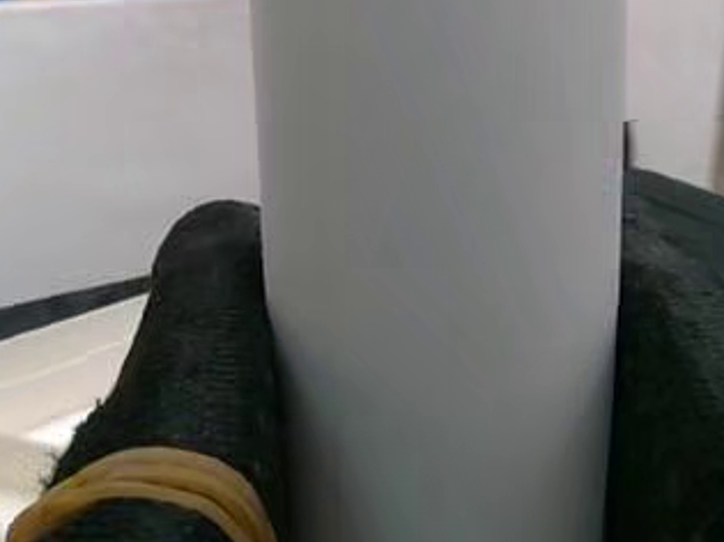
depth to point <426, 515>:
73 mm
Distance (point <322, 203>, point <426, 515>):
25 mm
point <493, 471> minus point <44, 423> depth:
-393 mm
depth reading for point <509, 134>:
66 mm
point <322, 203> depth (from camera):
69 mm
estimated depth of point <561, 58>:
66 mm
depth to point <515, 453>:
72 mm
